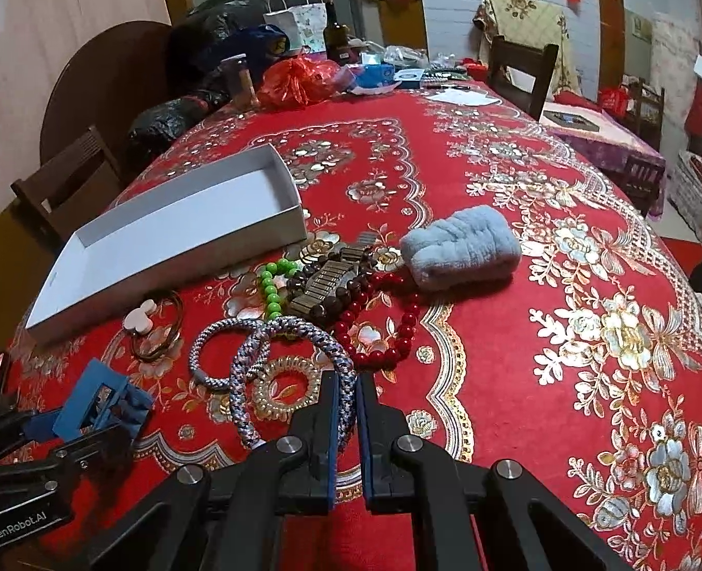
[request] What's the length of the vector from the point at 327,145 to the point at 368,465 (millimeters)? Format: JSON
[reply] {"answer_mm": 464}
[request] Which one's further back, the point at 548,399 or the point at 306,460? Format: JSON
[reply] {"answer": "point at 548,399"}
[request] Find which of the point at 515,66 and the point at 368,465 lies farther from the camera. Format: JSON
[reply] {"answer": "point at 515,66"}
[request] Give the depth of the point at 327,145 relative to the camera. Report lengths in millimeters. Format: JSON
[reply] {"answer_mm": 455}
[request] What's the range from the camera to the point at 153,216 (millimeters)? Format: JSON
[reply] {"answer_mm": 384}
